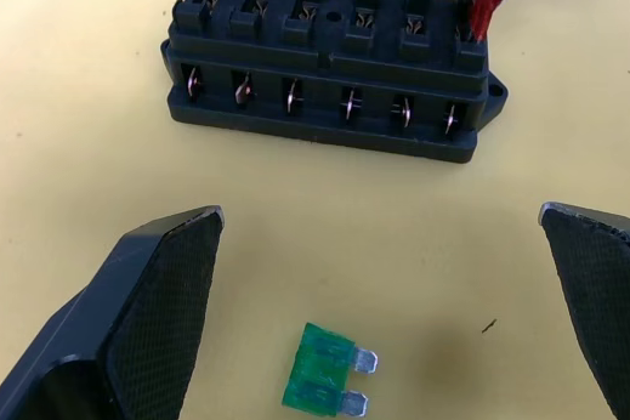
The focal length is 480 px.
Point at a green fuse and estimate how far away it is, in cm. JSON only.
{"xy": [325, 369], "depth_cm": 10.6}
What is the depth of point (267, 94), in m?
0.14
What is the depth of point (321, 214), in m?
0.13
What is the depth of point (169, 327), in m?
0.07
